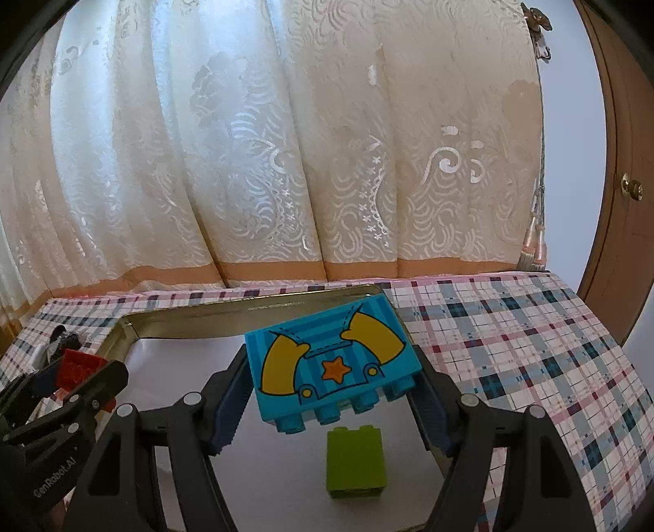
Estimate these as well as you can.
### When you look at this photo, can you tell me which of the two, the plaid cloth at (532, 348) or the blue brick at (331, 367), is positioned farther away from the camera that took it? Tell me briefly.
The plaid cloth is farther.

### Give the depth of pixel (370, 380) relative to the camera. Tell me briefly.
0.083 m, roughly.

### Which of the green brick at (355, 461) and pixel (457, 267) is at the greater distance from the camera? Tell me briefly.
It would be pixel (457, 267).

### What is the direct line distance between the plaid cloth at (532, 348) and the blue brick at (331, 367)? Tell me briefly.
About 0.241 m, straight-line.

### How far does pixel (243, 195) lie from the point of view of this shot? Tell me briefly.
Depth: 0.277 m.

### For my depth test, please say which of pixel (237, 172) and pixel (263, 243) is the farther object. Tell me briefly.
That would be pixel (263, 243).

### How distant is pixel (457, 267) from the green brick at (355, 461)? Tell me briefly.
Just about 0.286 m.

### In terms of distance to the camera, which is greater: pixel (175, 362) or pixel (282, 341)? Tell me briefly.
It would be pixel (175, 362).

